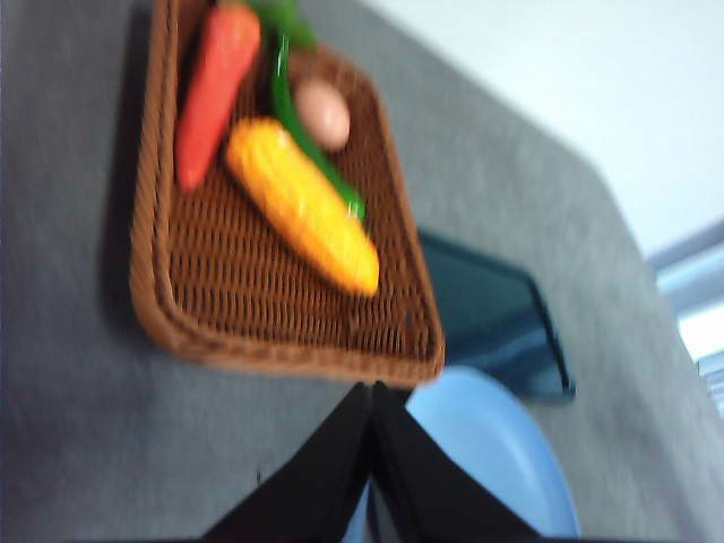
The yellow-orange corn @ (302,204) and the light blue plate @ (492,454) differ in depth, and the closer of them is the yellow-orange corn.
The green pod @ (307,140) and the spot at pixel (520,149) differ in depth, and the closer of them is the green pod @ (307,140).
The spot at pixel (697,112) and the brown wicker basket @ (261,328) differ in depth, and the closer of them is the brown wicker basket @ (261,328).
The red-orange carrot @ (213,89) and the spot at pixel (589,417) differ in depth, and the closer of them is the red-orange carrot @ (213,89).
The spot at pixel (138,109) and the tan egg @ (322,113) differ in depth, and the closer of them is the spot at pixel (138,109).
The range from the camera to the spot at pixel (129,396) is 25.3 cm.
